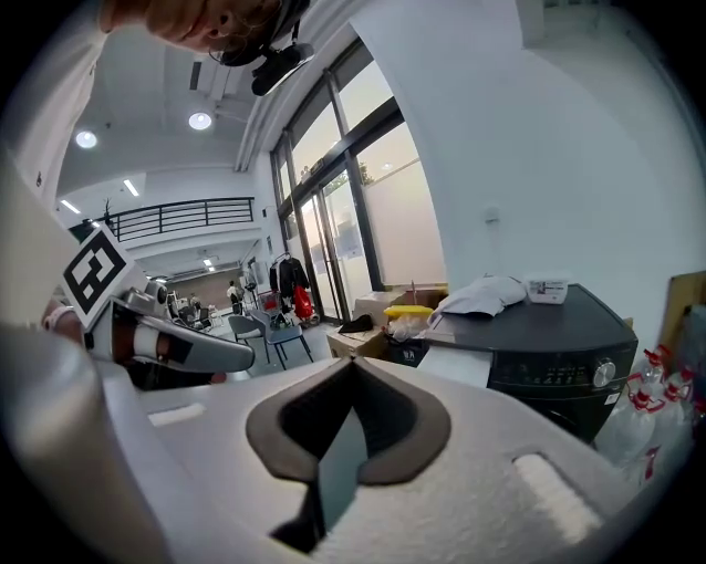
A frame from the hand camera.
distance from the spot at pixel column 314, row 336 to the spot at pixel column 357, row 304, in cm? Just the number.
126.6
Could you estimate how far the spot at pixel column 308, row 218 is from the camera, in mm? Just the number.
2880
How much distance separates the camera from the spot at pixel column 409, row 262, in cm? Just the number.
173.1
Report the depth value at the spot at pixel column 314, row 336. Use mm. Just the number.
2608
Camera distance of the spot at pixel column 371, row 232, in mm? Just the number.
1990
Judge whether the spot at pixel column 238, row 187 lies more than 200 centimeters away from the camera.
yes
